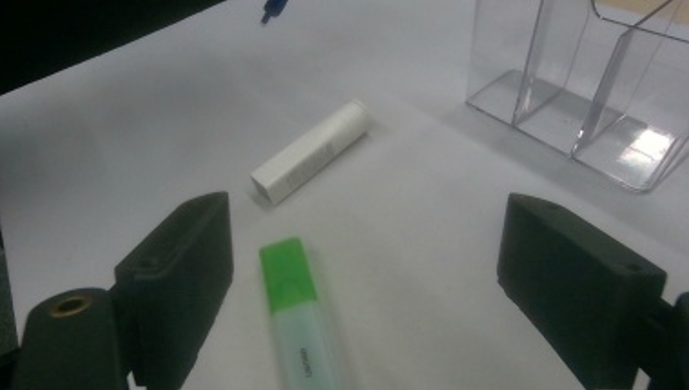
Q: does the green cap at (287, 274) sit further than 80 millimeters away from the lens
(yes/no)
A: Yes.
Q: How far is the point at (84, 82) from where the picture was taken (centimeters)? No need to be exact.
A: Maybe 38 centimeters.
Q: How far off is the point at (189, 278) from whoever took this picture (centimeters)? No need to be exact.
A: Estimated at 7 centimeters.
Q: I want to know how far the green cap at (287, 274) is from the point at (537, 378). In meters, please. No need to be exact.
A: Roughly 0.12 meters.
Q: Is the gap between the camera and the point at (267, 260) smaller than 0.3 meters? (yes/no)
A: Yes.
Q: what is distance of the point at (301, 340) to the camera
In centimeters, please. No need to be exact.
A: That's 18 centimeters.
